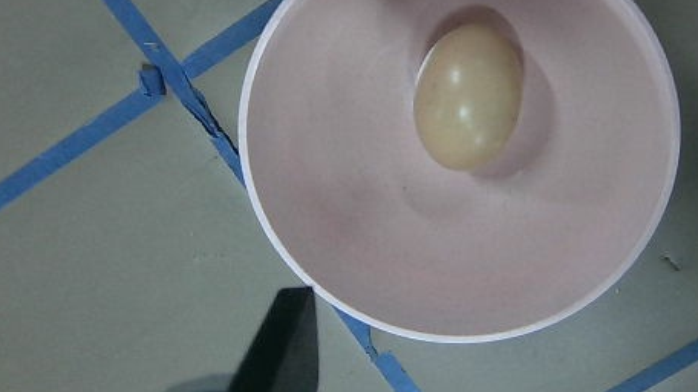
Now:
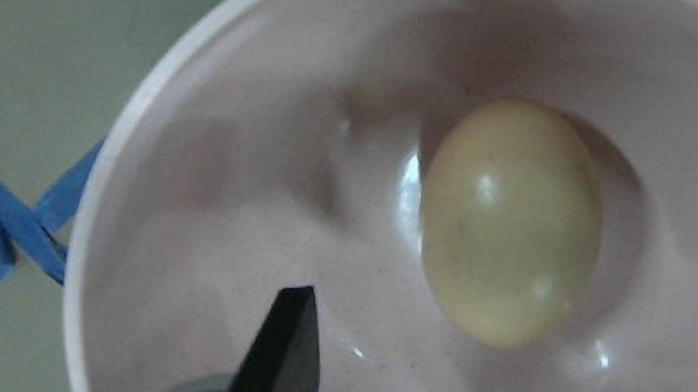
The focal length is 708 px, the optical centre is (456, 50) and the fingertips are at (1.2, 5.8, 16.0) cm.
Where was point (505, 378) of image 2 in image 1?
[458, 202]
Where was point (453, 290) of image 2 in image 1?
[429, 131]
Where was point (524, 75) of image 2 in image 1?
[490, 16]
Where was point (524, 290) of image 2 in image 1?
[469, 137]
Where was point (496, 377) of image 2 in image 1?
[453, 201]
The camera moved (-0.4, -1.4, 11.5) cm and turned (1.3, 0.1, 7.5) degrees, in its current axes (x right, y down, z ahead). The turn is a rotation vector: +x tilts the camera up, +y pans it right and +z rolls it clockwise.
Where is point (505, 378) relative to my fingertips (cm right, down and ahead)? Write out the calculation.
Match in image 1: (458, 202)
Lens distortion: small
With the camera's turn undone = (458, 202) rotated by (-1.3, -0.1, -7.5) degrees = (478, 217)
Disparity in y = 217 - 378 = -161 px
Pixels from centre = 217 - 50 = 167 px
Depth = (focal length * move down - pixels from centre * move ahead) / disparity = (708 * (-1.4) - 167 * 11.5) / (-161) = (-991.2 - 1920.5) / (-161) = -2911.7 / (-161) = 18.1 cm
Right of the camera = (x - centre x) * depth / focal length = (505 - 456) * 18.1 / 708 = 1.3 cm
Down from the camera = (y - centre y) * depth / focal length = (378 - 50) * 18.1 / 708 = 8.4 cm
Offset = (right, down, depth) - fingertips = (1.3, 8.4, 18.1) - (1.2, 5.8, 16.0) = (0.1, 2.6, 2.1) cm
Would closing now pinch that exact spot? no
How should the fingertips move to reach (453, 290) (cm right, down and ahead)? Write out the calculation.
Match in image 1: (429, 131)
Lens distortion: small
With the camera's turn undone = (429, 131) rotated by (-1.3, -0.1, -7.5) degrees = (440, 150)
Disparity in y = 150 - 290 = -140 px
Pixels from centre = 150 - 50 = 100 px
Depth = (focal length * move down - pixels from centre * move ahead) / disparity = (708 * (-1.4) - 100 * 11.5) / (-140) = (-991.2 - 1150) / (-140) = -2141.2 / (-140) = 15.3 cm
Right of the camera = (x - centre x) * depth / focal length = (453 - 456) * 15.3 / 708 = -0.1 cm
Down from the camera = (y - centre y) * depth / focal length = (290 - 50) * 15.3 / 708 = 5.2 cm
Offset = (right, down, depth) - fingertips = (-0.1, 5.2, 15.3) - (1.2, 5.8, 16.0) = (-1.3, -0.6, -0.7) cm
Would closing now pinch that exact spot? yes
